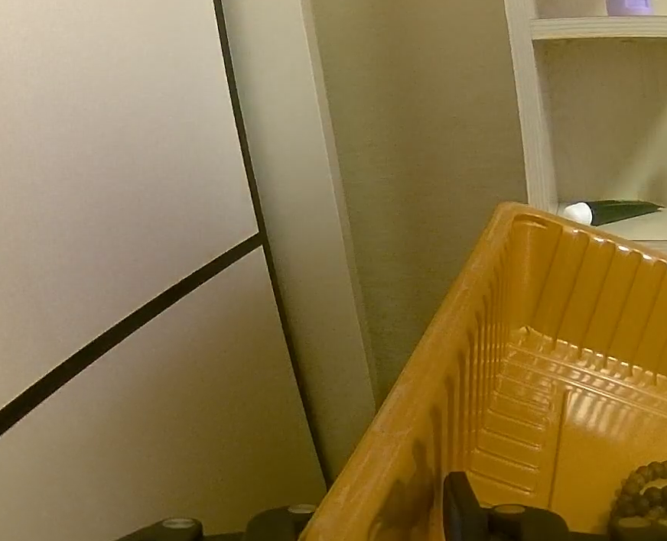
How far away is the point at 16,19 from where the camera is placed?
0.785 feet

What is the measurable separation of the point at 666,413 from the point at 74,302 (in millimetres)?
318

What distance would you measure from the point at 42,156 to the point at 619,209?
1.118 feet

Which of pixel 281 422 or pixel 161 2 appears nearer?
pixel 161 2

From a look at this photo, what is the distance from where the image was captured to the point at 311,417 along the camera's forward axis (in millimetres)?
509

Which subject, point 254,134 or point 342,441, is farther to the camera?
point 342,441

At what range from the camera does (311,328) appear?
1.557ft

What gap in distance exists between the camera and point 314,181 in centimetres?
42.9

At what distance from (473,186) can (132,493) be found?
331 millimetres

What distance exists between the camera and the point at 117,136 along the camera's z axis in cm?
31.1

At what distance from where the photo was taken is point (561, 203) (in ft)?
1.29

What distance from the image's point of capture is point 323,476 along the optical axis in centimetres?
53.2

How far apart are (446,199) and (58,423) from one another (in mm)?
327

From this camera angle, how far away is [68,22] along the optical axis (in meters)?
0.27

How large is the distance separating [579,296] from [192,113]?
0.896 ft

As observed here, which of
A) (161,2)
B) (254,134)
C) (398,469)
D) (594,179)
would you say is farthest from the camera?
(254,134)

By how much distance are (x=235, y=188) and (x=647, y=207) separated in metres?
0.29

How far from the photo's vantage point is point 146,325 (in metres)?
0.33

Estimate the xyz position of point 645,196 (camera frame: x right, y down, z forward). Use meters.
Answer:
(0.224, -0.060, 0.370)

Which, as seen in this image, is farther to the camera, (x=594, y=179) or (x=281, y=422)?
(x=281, y=422)

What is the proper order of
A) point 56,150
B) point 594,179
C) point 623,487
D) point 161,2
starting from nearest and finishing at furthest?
1. point 623,487
2. point 56,150
3. point 161,2
4. point 594,179

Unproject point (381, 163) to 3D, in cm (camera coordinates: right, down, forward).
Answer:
(3.7, -8.7, 45.7)

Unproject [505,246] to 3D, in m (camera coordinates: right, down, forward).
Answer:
(0.081, -0.013, 0.264)
